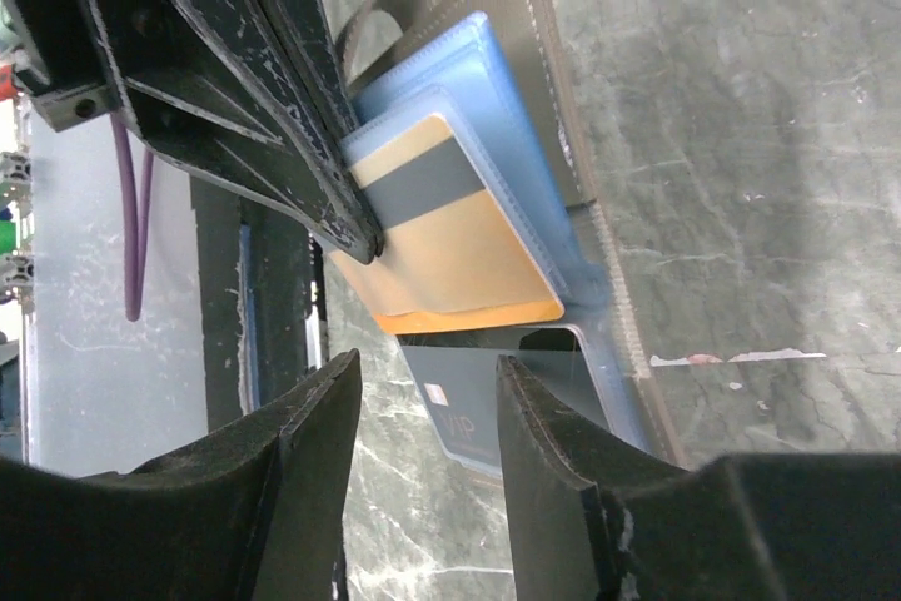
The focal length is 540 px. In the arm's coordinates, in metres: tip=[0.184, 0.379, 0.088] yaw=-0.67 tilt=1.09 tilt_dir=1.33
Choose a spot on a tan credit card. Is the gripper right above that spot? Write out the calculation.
Tan credit card: pixel (453, 278)
Spot straight below the gripper: (472, 362)
Error right in the picture ≈ 0.012 m (as if seen from straight overhead; perspective puts the point's pixel left of the landing spot)
Error up in the picture ≈ 0.024 m
Picture right, in the arm's axes = (cos(yaw), sin(yaw)) = (cos(-0.67), sin(-0.67)) = (0.784, -0.621)
Picture up, in the arm's axes = (-sin(yaw), cos(yaw)) = (0.621, 0.784)
Move = error right · picture right + error up · picture up = 0.012 · (0.784, -0.621) + 0.024 · (0.621, 0.784) = (0.024, 0.011) m
Target = tip + move = (0.184, 0.379) + (0.024, 0.011) = (0.208, 0.390) m
Distance to move = √(0.024² + 0.011²) = 0.026 m
Lined up (within 0.02 m)? 0.026 ≥ 0.02, so no
